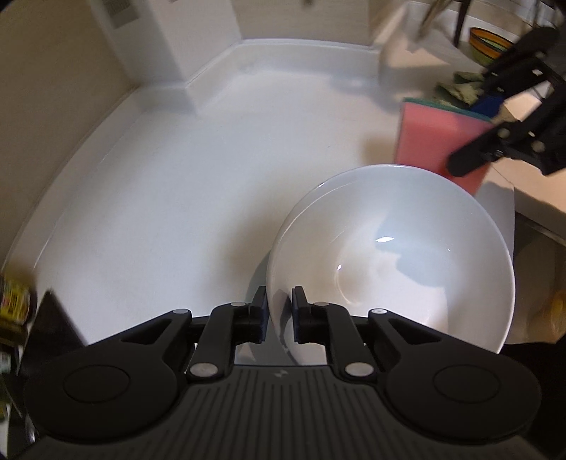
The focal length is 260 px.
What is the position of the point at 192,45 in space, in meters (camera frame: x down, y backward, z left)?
(-0.271, -0.296, 0.132)

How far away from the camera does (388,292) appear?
19.1 cm

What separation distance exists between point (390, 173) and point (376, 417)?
6.00 inches

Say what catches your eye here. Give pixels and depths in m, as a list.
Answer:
- white bowl [389, 255]: 0.196 m
- white counter [198, 184]: 0.290 m

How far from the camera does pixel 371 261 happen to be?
0.20 metres

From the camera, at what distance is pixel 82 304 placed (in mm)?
243

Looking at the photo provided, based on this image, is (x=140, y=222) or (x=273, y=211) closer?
(x=273, y=211)

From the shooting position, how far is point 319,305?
10.6cm

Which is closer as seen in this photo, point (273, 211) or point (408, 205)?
point (408, 205)

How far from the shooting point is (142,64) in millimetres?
315

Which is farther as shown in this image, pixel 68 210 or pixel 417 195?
pixel 68 210

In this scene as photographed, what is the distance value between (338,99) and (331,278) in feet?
0.83

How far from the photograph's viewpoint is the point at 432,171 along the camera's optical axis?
161 millimetres

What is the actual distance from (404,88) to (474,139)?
0.25m

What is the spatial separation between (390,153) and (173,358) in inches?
10.83

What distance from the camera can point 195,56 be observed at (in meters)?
0.31

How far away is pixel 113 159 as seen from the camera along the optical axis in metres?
0.36

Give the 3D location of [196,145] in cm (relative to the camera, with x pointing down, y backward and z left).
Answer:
(-11.5, -32.5, 11.5)
